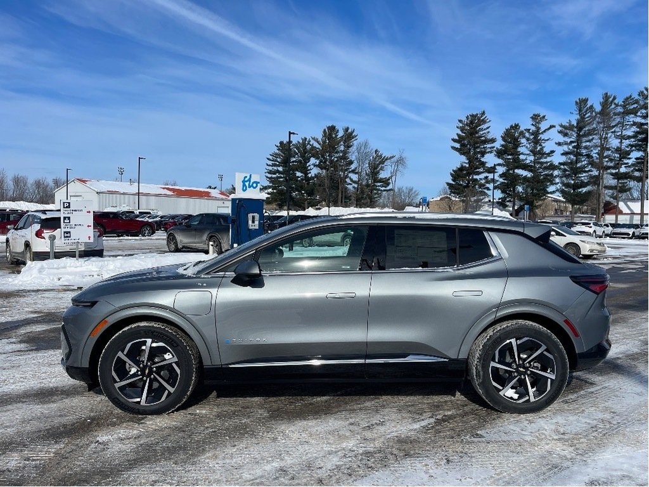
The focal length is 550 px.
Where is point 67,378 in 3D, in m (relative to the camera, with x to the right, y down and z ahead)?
(-2.57, 1.35, 5.46)

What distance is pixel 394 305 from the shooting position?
442 cm

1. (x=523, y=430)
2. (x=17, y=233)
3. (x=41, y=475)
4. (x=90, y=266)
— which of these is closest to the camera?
(x=41, y=475)

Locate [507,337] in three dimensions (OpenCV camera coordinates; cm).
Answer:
(150, 77, 447)

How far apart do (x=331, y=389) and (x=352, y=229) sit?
1.57 m

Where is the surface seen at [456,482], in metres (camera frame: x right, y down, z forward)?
(0.82, 1.49, 3.41)

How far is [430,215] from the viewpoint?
496 cm

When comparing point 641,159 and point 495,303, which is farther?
point 641,159

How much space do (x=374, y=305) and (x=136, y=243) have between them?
1019 inches

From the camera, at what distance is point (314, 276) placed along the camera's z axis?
176 inches

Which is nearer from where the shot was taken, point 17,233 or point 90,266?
point 90,266

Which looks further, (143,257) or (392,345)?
(143,257)

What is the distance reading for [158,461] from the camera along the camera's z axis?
3.66 m

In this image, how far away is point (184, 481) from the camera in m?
3.41

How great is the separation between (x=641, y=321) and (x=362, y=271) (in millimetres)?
6449

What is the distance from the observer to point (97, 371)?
4516mm

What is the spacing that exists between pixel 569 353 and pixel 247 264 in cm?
281

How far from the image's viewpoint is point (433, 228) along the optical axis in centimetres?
473

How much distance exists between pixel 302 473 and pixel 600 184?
2693 inches

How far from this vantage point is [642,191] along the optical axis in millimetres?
59750

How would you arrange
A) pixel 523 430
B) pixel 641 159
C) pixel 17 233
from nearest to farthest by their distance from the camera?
pixel 523 430 < pixel 17 233 < pixel 641 159

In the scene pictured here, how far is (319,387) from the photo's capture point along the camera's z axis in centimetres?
523

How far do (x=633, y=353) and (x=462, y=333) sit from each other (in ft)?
11.3
